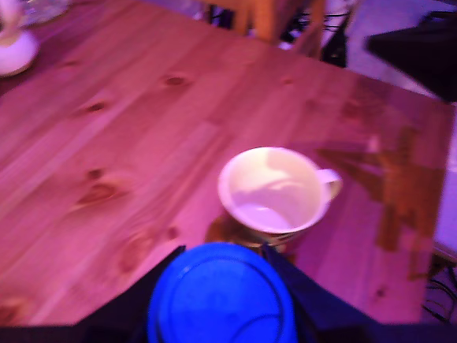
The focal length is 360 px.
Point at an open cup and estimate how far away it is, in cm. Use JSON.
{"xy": [278, 191], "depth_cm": 32.3}
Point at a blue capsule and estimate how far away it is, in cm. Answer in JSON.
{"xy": [221, 304], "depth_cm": 8.0}
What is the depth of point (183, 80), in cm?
48.0
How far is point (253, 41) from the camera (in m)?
0.549
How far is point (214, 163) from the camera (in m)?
0.390
